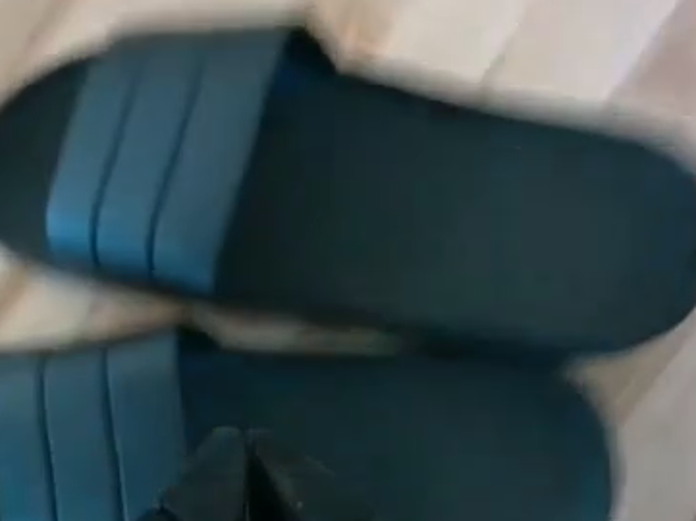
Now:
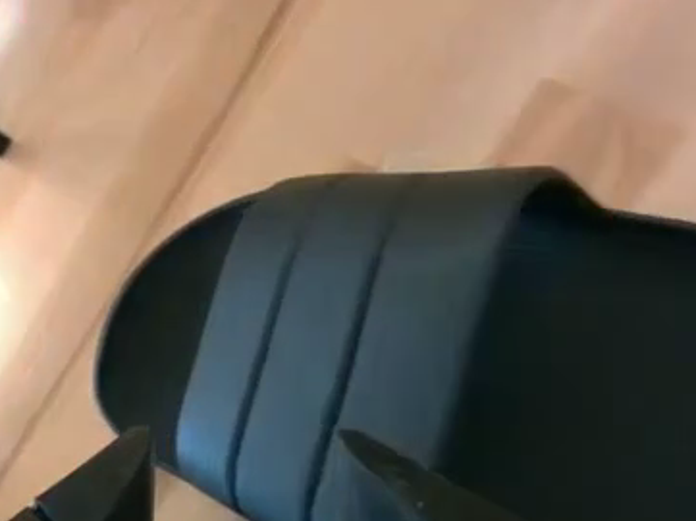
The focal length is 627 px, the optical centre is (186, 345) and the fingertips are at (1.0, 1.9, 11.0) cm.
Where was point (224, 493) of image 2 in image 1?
[87, 254]
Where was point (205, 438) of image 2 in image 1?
[70, 215]
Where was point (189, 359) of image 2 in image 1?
[51, 174]
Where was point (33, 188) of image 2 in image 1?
out of view
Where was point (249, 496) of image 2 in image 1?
[108, 250]
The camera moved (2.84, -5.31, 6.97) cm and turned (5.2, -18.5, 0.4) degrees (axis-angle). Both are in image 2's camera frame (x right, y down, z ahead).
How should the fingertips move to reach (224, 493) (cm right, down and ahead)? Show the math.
Match in image 1: (87, 254)
Lens distortion: small
Without the rotation = (87, 254) rotated by (-5.2, 18.5, -0.4) degrees = (291, 312)
Disparity in y = 312 - 493 = -181 px
Pixels from centre = 312 - 345 = -33 px
Depth = (focal length * move down - pixels from centre * move ahead) / disparity = (627 * (-5.31) - (-33) * 6.97) / (-181) = (-3329.37 - (-230.01)) / (-181) = -3099.36 / (-181) = 17.1 cm
Right of the camera = (x - centre x) * depth / focal length = (224 - 186) * 17.1 / 627 = 1.0 cm
Down from the camera = (y - centre y) * depth / focal length = (493 - 345) * 17.1 / 627 = 4.0 cm
From the fingertips = (right, down, depth) - fingertips = (1.0, 4.0, 17.1) - (1.0, 1.9, 11.0) = (0.0, 2.1, 6.1) cm
Between the fingers? no
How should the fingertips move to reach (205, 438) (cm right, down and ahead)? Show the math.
Match in image 1: (70, 215)
Lens distortion: small
Without the rotation = (70, 215) rotated by (-5.2, 18.5, -0.4) degrees = (274, 275)
Disparity in y = 275 - 438 = -163 px
Pixels from centre = 275 - 345 = -70 px
Depth = (focal length * move down - pixels from centre * move ahead) / disparity = (627 * (-5.31) - (-70) * 6.97) / (-163) = (-3329.37 - (-487.9)) / (-163) = -2841.47 / (-163) = 17.4 cm
Right of the camera = (x - centre x) * depth / focal length = (205 - 186) * 17.4 / 627 = 0.5 cm
Down from the camera = (y - centre y) * depth / focal length = (438 - 345) * 17.4 / 627 = 2.6 cm
From the fingertips = (right, down, depth) - fingertips = (0.5, 2.6, 17.4) - (1.0, 1.9, 11.0) = (-0.5, 0.7, 6.4) cm
Between the fingers? no
